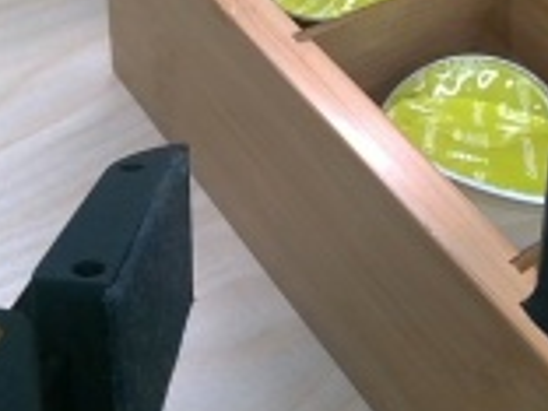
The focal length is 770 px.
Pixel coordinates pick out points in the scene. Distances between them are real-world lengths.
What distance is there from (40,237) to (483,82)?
130mm

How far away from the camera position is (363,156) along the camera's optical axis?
152 millimetres

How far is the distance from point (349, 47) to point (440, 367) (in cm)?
7.7

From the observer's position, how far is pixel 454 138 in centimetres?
16.7

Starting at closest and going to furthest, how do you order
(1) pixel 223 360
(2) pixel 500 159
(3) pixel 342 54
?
1. (2) pixel 500 159
2. (3) pixel 342 54
3. (1) pixel 223 360

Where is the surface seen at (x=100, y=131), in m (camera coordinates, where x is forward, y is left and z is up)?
(0.245, 0.055, 0.024)

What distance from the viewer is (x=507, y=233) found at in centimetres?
14.8

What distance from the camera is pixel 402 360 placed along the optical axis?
0.566 ft

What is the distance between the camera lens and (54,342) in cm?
7.4

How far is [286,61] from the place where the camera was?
0.543ft

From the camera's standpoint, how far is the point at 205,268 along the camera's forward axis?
21.9 centimetres

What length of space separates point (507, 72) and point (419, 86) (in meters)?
0.02

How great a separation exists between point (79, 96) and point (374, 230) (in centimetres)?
13.3

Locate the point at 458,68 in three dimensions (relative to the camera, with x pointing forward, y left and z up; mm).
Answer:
(194, -48, 35)

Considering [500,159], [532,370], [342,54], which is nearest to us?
[532,370]

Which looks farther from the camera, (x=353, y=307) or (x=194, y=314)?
(x=194, y=314)

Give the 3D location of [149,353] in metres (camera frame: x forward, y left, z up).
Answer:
(0.084, 0.013, -0.016)

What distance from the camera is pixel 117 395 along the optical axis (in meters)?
0.07

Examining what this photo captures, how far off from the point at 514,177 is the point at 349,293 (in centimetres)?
4.9

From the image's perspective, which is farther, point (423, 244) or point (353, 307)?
point (353, 307)

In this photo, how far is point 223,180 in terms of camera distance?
218 mm

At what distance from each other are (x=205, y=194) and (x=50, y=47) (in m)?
0.08
